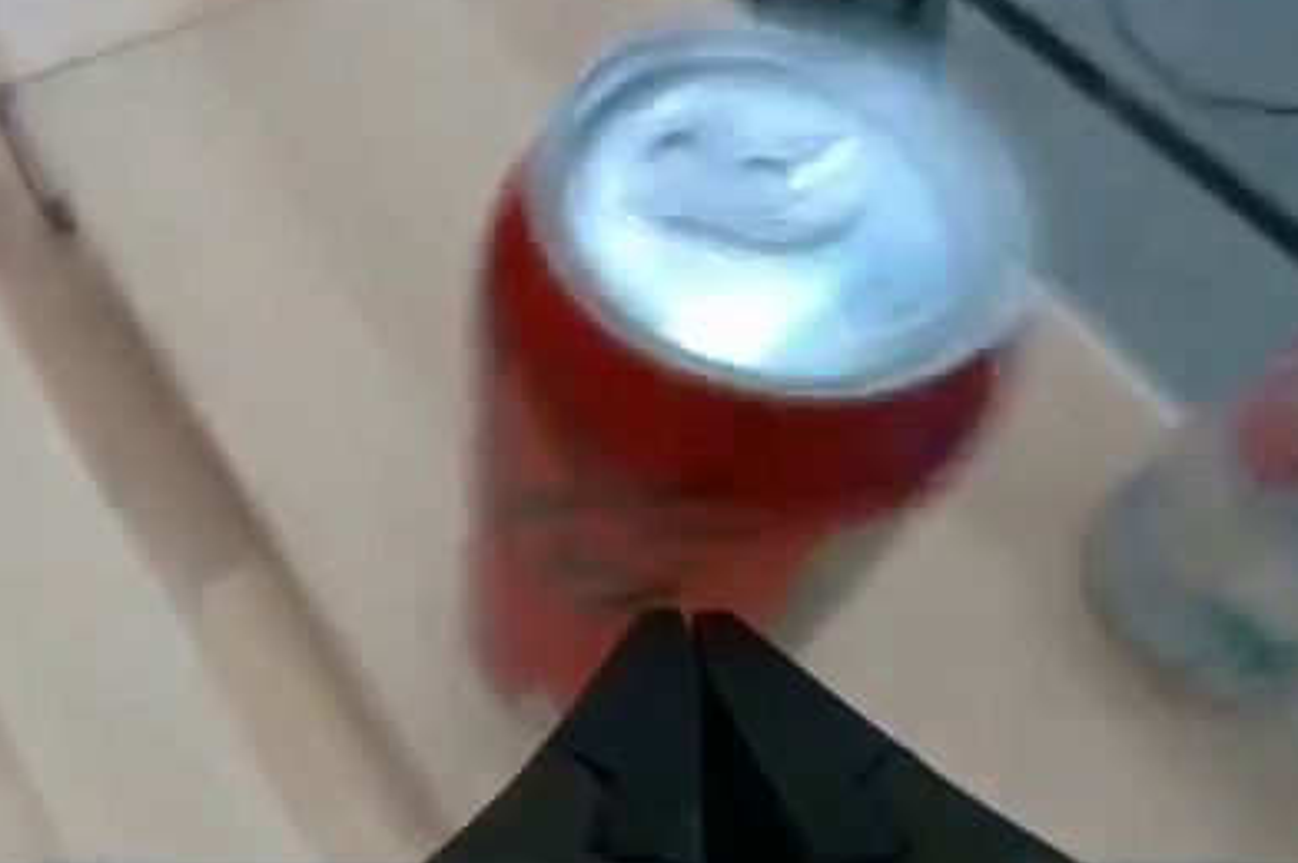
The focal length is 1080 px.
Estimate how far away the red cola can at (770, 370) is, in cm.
12.6
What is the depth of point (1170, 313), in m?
1.49
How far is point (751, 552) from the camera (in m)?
0.13
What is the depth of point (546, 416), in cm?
13.0
